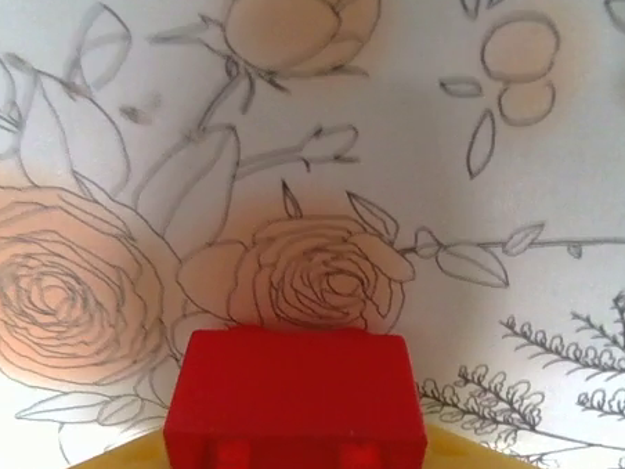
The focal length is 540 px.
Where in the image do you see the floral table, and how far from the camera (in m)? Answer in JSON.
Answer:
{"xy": [46, 83], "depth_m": 0.067}

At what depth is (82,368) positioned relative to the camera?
9.0 centimetres

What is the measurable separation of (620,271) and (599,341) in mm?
13

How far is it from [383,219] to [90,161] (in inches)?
1.61

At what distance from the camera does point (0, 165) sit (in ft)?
0.237

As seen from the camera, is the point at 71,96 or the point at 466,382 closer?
the point at 71,96

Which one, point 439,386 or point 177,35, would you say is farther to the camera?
point 439,386

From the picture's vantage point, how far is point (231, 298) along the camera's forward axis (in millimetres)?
83

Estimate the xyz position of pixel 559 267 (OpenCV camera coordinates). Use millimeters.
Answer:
(36, 5, 80)

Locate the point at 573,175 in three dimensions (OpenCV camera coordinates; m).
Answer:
(0.034, -0.008, 0.073)

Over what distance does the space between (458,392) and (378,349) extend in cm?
2.1

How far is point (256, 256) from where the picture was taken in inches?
3.12

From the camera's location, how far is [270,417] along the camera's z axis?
0.228 ft

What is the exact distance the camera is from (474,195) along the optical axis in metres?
0.074

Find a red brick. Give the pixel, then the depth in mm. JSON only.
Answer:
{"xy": [292, 448], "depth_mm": 68}

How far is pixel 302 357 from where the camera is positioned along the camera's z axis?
0.079 m

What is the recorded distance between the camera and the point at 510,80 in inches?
2.64

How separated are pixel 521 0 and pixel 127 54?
47 mm
